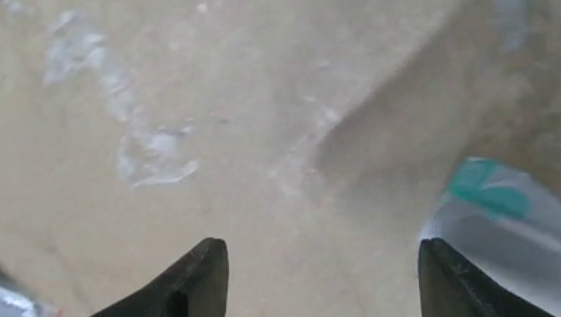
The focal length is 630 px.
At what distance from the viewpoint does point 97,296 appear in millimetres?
237

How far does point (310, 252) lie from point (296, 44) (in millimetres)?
59

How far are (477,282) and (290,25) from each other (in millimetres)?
75

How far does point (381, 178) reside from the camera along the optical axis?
0.506 ft

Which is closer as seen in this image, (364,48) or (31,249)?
(364,48)

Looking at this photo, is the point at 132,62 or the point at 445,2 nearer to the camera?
the point at 445,2

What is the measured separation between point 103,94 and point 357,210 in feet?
0.28

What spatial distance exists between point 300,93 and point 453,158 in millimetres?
40

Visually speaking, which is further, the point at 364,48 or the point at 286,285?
the point at 286,285

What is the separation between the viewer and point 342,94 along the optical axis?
0.494ft

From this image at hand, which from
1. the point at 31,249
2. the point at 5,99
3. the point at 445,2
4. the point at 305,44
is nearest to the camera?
the point at 445,2

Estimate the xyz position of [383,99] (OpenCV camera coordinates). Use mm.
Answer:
(24, -14, 145)

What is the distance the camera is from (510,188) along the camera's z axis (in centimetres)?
13.8

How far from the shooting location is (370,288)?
6.69 inches

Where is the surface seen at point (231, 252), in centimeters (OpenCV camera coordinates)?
(-1.5, 2.9, 19.2)

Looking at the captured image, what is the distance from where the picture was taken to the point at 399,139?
0.484 ft

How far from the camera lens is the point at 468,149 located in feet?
0.46

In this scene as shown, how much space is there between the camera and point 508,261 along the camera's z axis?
145 mm

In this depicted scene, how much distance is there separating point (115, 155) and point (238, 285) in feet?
0.18

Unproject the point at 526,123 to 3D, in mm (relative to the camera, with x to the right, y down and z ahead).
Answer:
(52, -7, 130)

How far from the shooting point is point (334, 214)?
6.54 inches

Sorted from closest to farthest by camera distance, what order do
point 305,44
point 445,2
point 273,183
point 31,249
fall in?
point 445,2, point 305,44, point 273,183, point 31,249

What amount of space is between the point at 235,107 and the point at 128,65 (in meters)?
0.04
